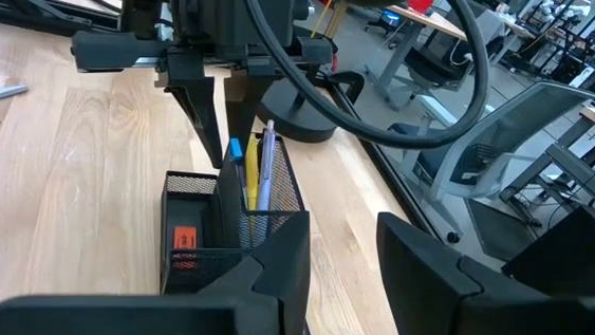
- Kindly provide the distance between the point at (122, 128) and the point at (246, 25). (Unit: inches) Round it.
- 11 in
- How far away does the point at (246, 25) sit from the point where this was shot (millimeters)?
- 198 mm
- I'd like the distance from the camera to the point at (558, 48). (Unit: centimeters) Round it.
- 445 cm
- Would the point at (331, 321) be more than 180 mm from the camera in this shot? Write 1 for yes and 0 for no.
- 1
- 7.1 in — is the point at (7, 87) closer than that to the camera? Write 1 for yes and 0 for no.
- 0
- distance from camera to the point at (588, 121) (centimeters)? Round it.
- 207 cm
